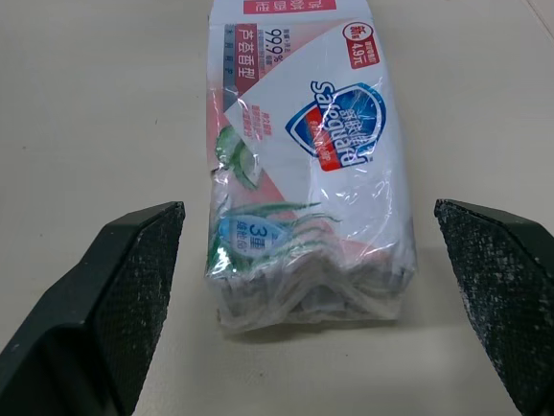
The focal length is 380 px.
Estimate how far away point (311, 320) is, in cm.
10.3
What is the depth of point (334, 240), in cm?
9.1
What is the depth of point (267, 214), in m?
0.095
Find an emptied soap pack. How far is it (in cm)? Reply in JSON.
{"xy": [311, 229], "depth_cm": 9.2}
